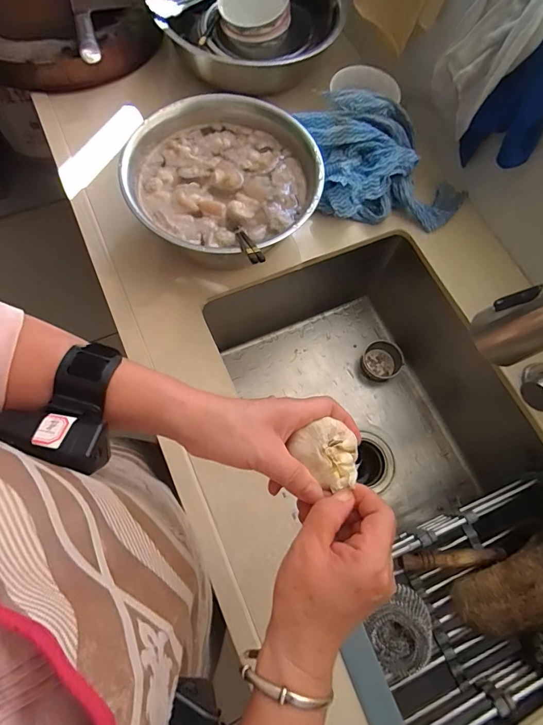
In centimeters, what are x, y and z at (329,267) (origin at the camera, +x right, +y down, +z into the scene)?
(9.9, -16.2, 66.6)

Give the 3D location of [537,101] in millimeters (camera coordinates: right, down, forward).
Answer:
(322, -317, 476)

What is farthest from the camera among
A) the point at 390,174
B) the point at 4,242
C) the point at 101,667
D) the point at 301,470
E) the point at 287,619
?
the point at 4,242

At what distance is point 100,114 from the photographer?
0.674 m

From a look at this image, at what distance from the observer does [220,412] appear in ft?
0.934

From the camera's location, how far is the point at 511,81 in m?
0.489

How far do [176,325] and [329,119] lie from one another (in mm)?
393

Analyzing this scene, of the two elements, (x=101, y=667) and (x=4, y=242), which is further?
(x=4, y=242)

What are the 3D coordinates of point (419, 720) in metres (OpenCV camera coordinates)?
(0.175, 0.424, 0.466)

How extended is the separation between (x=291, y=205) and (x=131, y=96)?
405 millimetres

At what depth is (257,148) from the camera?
561mm

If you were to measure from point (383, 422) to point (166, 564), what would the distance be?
0.543 metres

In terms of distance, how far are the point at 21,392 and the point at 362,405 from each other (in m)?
0.580

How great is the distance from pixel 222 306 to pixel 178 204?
0.173m

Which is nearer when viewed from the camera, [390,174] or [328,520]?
[328,520]

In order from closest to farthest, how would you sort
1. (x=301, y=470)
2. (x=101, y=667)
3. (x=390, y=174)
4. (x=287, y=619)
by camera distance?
(x=101, y=667)
(x=287, y=619)
(x=301, y=470)
(x=390, y=174)

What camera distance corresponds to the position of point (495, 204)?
31.69 inches

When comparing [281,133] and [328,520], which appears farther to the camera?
[281,133]

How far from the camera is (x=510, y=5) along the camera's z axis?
0.466 meters

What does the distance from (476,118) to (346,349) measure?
1.340 feet

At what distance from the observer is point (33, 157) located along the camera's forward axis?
140.2 cm

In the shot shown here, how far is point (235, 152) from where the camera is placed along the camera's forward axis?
55.6 centimetres

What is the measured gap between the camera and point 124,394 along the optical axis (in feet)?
0.917
